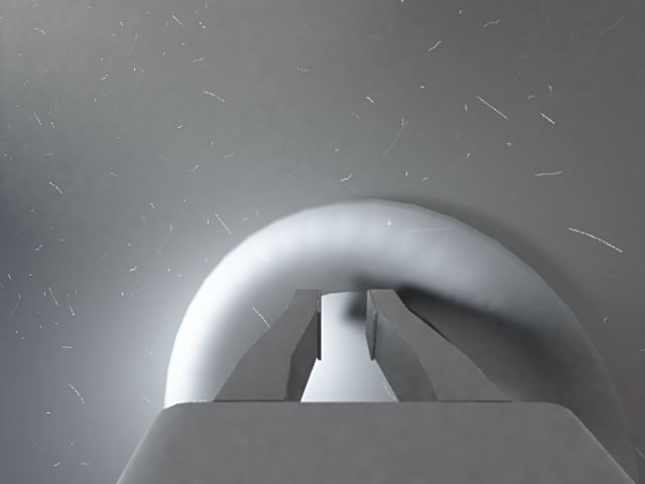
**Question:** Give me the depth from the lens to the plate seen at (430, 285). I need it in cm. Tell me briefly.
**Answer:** 14.8 cm or so.

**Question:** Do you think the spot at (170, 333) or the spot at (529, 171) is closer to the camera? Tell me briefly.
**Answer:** The spot at (529, 171) is closer.

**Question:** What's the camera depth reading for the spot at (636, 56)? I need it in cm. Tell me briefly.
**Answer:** Roughly 14.0 cm from the viewpoint.

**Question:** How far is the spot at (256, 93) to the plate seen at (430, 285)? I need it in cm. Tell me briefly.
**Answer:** Looks like 15.2 cm.

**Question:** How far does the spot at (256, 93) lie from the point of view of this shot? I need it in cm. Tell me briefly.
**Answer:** Its depth is about 20.7 cm.

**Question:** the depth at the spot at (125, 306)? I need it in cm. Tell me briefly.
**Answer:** 22.4 cm, roughly.

